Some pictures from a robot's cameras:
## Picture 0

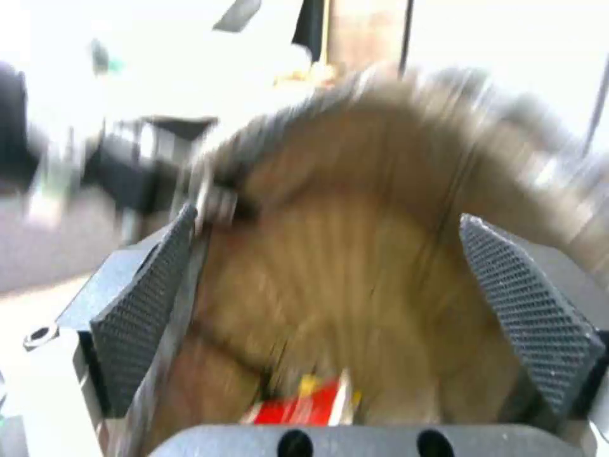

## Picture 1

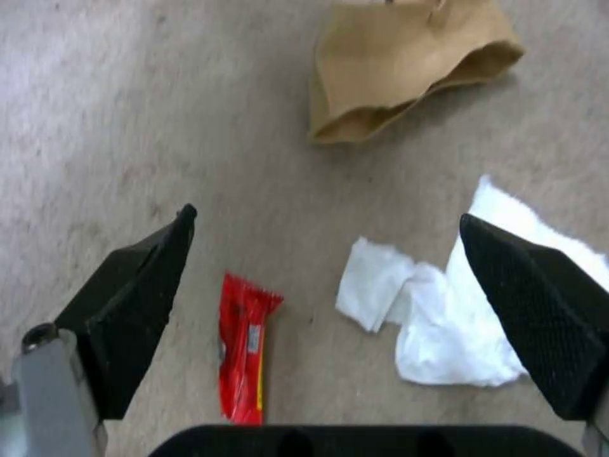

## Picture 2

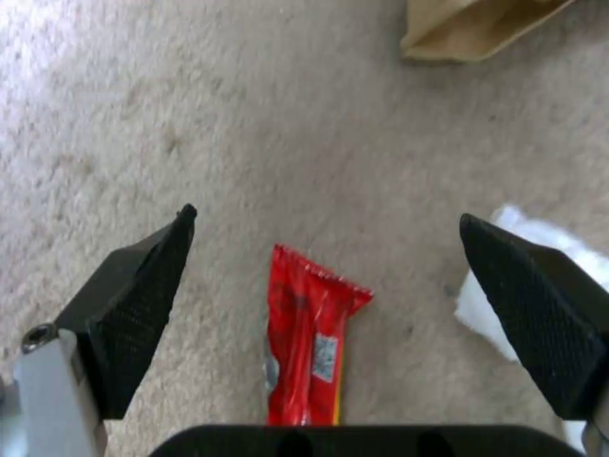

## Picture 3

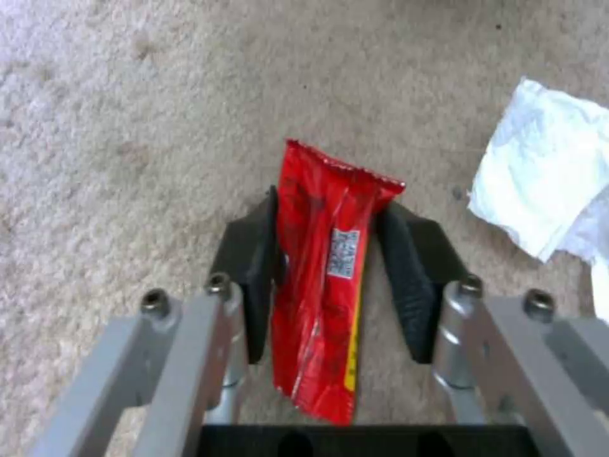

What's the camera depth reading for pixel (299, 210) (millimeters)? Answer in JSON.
{"result_mm": 122}
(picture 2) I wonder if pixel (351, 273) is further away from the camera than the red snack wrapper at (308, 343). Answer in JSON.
{"result": true}
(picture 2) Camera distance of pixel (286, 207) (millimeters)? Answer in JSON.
{"result_mm": 164}
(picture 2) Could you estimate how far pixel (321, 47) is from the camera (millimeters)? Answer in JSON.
{"result_mm": 186}
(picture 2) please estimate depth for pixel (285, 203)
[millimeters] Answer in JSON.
{"result_mm": 165}
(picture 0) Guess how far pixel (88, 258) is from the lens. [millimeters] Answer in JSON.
{"result_mm": 837}
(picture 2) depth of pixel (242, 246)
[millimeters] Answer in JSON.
{"result_mm": 160}
